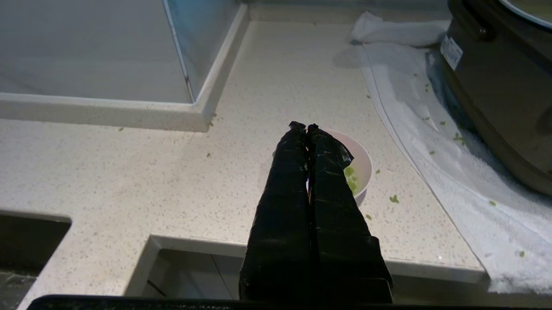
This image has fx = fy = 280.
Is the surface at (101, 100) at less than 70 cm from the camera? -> Yes.
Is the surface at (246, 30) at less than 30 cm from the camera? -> No.
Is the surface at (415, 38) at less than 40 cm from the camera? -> No.
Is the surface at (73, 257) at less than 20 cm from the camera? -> No.
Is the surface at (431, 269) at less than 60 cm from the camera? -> Yes.
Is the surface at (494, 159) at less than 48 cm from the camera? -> Yes.
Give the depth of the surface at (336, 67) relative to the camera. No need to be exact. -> 49 cm.
